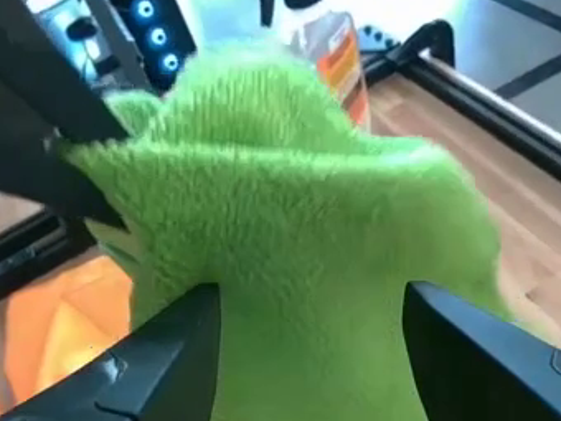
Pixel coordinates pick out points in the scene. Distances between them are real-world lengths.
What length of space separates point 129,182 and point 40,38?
30mm

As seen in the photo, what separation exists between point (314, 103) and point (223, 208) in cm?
3.4

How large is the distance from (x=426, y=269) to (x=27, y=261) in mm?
517

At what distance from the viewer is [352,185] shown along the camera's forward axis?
105 millimetres

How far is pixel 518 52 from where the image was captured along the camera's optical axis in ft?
6.112

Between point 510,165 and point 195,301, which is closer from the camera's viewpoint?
point 195,301

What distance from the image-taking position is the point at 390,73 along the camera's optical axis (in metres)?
0.610

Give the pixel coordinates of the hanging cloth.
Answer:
[292,189]

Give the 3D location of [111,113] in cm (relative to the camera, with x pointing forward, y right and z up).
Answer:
(9.9, -3.1, 1.8)

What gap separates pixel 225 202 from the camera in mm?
99

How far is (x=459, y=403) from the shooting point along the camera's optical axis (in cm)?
8.4

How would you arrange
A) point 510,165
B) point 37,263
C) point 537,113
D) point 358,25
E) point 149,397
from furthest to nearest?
point 537,113 > point 358,25 > point 37,263 > point 510,165 > point 149,397

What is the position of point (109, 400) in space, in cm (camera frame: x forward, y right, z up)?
(6.0, -1.9, -2.1)

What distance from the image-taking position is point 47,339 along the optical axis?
45.6cm

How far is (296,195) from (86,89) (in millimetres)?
43

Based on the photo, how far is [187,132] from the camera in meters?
0.100

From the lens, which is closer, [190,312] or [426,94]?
[190,312]

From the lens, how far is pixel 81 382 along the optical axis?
64mm
